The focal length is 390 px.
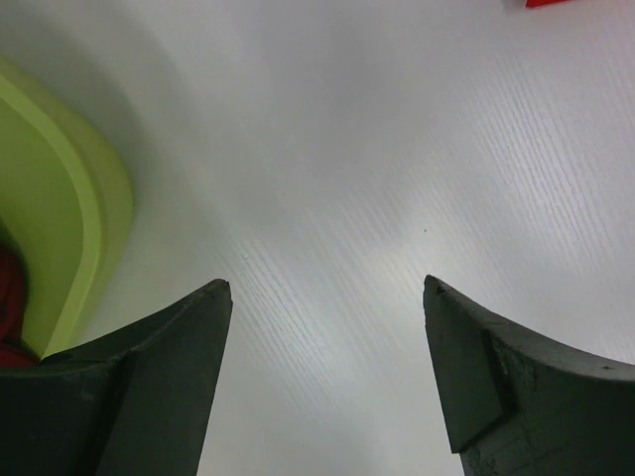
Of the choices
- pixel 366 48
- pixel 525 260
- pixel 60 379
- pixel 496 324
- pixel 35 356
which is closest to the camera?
pixel 60 379

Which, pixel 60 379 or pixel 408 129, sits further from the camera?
pixel 408 129

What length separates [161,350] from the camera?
8.8 centimetres

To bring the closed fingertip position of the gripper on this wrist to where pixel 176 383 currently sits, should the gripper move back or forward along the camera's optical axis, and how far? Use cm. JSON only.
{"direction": "back", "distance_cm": 5.3}

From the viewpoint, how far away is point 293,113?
225mm

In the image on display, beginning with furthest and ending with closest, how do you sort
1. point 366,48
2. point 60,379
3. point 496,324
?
1. point 366,48
2. point 496,324
3. point 60,379

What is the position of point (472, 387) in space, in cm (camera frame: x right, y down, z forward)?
(3.8, 3.7, 9.7)

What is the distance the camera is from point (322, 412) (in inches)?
10.85

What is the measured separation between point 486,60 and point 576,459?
207 millimetres

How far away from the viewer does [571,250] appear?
23.6cm

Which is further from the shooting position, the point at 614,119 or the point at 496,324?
the point at 614,119

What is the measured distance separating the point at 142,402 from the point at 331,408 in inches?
8.58

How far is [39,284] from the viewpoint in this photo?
0.854ft

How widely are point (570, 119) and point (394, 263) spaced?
129mm

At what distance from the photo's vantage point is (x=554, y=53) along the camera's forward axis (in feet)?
0.683

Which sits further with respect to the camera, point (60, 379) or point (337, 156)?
point (337, 156)

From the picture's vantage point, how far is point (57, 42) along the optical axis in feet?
0.726

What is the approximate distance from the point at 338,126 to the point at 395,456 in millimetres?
237

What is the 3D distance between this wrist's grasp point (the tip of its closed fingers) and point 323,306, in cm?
10.8

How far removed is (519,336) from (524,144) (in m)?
0.169

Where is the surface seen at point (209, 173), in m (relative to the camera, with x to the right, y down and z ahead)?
(-0.069, -0.040, 0.236)

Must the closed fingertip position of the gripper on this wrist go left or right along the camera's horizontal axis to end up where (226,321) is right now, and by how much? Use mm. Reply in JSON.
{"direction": "left", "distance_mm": 37}

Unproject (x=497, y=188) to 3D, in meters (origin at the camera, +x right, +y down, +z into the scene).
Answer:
(0.104, -0.030, 0.229)

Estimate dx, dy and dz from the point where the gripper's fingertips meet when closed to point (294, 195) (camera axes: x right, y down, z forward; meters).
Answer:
(-0.018, -0.045, 0.088)

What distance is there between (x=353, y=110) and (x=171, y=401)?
0.590ft

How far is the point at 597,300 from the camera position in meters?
0.243

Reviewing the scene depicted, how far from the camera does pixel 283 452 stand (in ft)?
0.941
